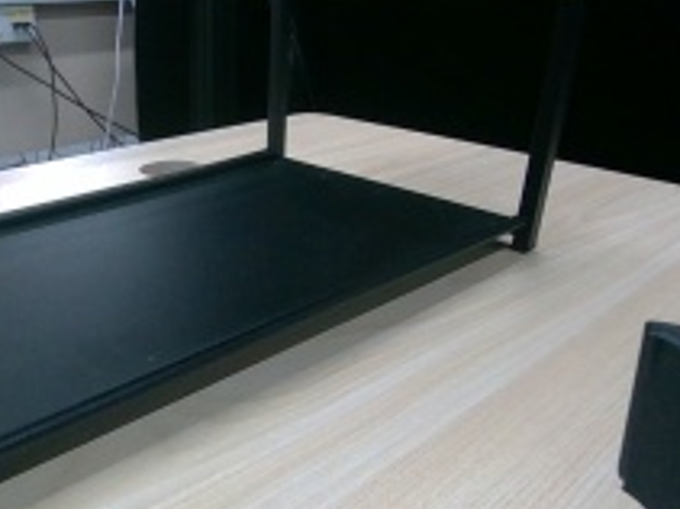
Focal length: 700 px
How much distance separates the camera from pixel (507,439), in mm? The camera is 261 mm from pixel (507,439).
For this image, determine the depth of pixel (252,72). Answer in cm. 162.6 cm, roughly.
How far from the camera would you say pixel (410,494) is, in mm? The camera is 228 mm from pixel (410,494).
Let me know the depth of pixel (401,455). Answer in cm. Its depth is about 24.6 cm.
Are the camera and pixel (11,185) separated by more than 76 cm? no
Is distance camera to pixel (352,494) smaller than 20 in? yes
